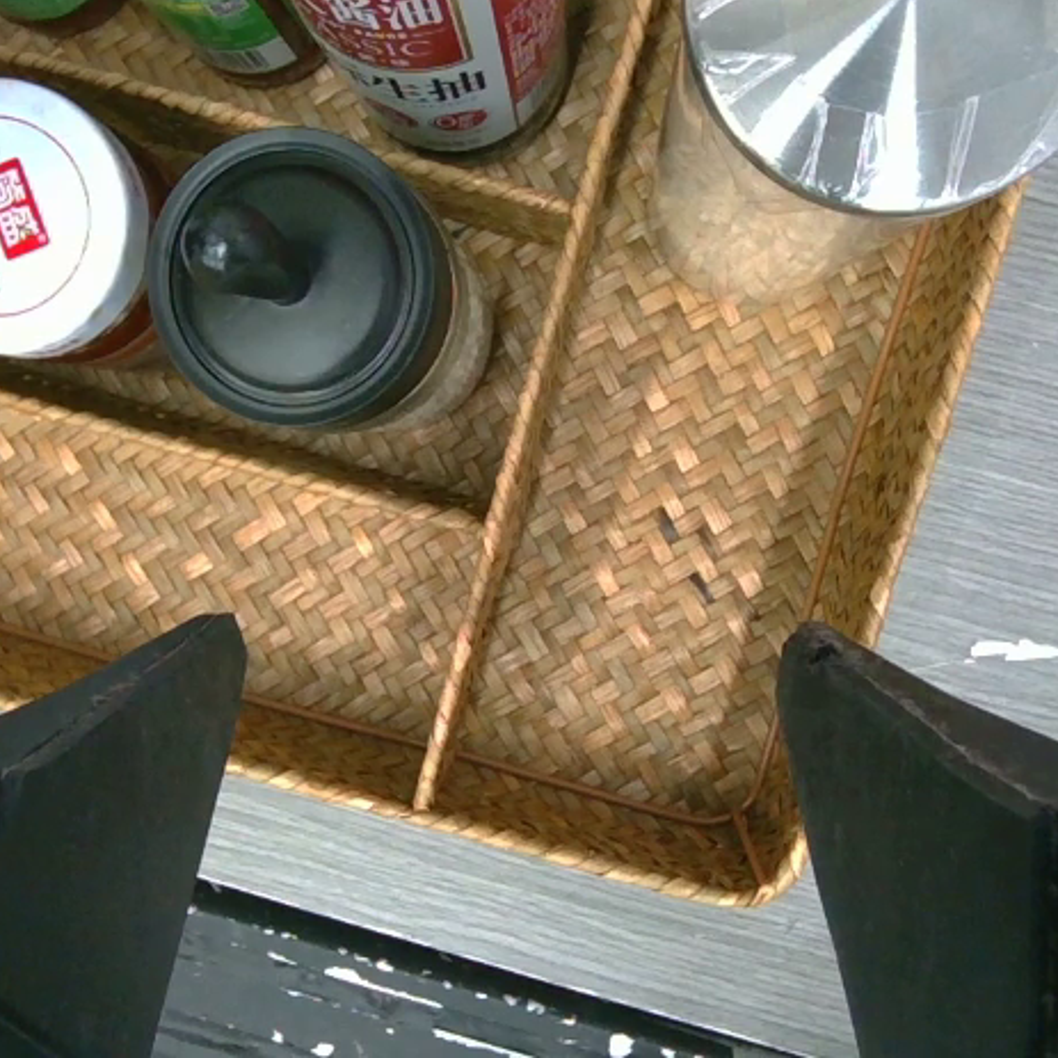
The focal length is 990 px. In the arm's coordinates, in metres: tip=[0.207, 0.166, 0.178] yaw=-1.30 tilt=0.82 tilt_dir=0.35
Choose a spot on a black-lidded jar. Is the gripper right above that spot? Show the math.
Black-lidded jar: at (321, 305)
Where the gripper would land: (552, 549)
Error right in the image ≈ -0.042 m
Error up in the image ≈ 0.059 m
Image right, in the arm's axes = (cos(yaw), sin(yaw)) = (cos(-1.30), sin(-1.30)) = (0.267, -0.964)
Image up, in the arm's axes = (-sin(yaw), cos(yaw)) = (0.964, 0.267)
Move = error right × image right + error up × image up = -0.042 × (0.267, -0.964) + 0.059 × (0.964, 0.267) = (0.046, 0.056) m
New position = tip + move = (0.207, 0.166) + (0.046, 0.056) = (0.253, 0.222) m
Length of the move = √(0.046² + 0.056²) = 0.072 m
Lined up (within 0.02 m)? 0.072 ≥ 0.02, so no
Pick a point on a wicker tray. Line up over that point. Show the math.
Wicker tray: at (602, 579)
Where the gripper would land: (552, 549)
Error right in the image ≈ 0.015 m
Error up in the image ≈ -0.009 m
Image right, in the arm's axes = (cos(yaw), sin(yaw)) = (cos(-1.30), sin(-1.30)) = (0.267, -0.964)
Image up, in the arm's axes = (-sin(yaw), cos(yaw)) = (0.964, 0.267)
Move = error right × image right + error up × image up = 0.015 × (0.267, -0.964) + (-0.009) × (0.964, 0.267) = (-0.005, -0.017) m
New position = tip + move = (0.207, 0.166) + (-0.005, -0.017) = (0.202, 0.149) m
Length of the move = √((-0.005)² + (-0.017)²) = 0.018 m
Lined up before the move (within 0.02 m)? 0.018 < 0.02, so yes
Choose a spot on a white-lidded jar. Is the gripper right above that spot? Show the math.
White-lidded jar: at (10, 190)
Where the gripper would land: (552, 549)
Error right in the image ≈ -0.117 m
Error up in the image ≈ 0.088 m
Image right, in the arm's axes = (cos(yaw), sin(yaw)) = (cos(-1.30), sin(-1.30)) = (0.267, -0.964)
Image up, in the arm's axes = (-sin(yaw), cos(yaw)) = (0.964, 0.267)
Move = error right × image right + error up × image up = -0.117 × (0.267, -0.964) + 0.088 × (0.964, 0.267) = (0.054, 0.136) m
New position = tip + move = (0.207, 0.166) + (0.054, 0.136) = (0.261, 0.302) m
Length of the move = √(0.054² + 0.136²) = 0.146 m
Lined up (within 0.02 m)? 0.146 ≥ 0.02, so no
